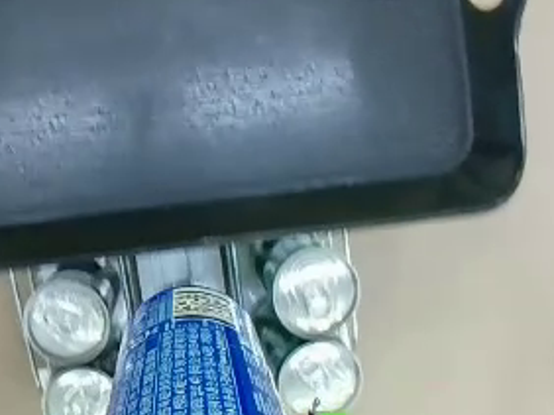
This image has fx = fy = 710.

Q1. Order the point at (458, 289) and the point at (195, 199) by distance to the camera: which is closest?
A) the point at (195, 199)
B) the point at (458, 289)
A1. A) the point at (195, 199)

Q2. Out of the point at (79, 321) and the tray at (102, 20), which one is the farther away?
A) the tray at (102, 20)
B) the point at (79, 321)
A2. B) the point at (79, 321)

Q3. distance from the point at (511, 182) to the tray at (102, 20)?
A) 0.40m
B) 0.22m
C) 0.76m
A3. B) 0.22m

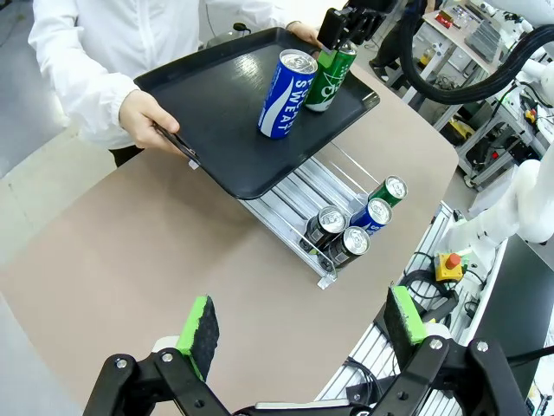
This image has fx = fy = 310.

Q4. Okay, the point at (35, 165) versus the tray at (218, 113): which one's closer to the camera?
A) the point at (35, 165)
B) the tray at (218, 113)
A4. B) the tray at (218, 113)

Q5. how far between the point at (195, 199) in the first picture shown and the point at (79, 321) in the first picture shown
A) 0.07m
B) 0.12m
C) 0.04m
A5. B) 0.12m

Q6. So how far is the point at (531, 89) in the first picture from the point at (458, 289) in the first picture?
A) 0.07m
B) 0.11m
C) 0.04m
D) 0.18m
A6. D) 0.18m

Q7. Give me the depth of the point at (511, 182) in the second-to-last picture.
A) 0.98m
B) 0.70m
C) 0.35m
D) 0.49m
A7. C) 0.35m

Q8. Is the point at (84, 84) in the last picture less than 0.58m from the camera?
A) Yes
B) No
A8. A) Yes

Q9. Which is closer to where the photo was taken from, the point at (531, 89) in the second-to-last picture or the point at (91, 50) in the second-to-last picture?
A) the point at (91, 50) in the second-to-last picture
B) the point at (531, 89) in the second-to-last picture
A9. A) the point at (91, 50) in the second-to-last picture

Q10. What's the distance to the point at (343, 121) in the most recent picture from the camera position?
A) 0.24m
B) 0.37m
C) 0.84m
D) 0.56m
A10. D) 0.56m

